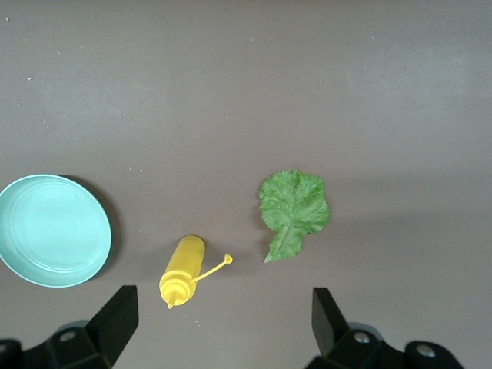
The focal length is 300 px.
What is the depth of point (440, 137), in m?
0.489
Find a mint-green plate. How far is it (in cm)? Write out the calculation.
Position in the image: (55, 230)
Edge pixels: (55, 175), (55, 287)
Size in pixels = 287 - 175 = 112 px
True size ~ 19.5 cm
Distance from the camera = focal length * true size / size in pixels = 300 * 19.5 / 112 = 52.2 cm
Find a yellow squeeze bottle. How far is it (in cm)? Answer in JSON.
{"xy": [180, 278], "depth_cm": 38.1}
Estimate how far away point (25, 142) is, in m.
0.488
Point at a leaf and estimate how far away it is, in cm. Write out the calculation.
Position in the image: (294, 207)
Edge pixels: (290, 171), (298, 252)
Size in pixels = sqrt((298 - 290)**2 + (252 - 171)**2) = 81 px
True size ~ 14.0 cm
Distance from the camera = focal length * true size / size in pixels = 300 * 14.0 / 81 = 51.9 cm
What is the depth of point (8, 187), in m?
0.476
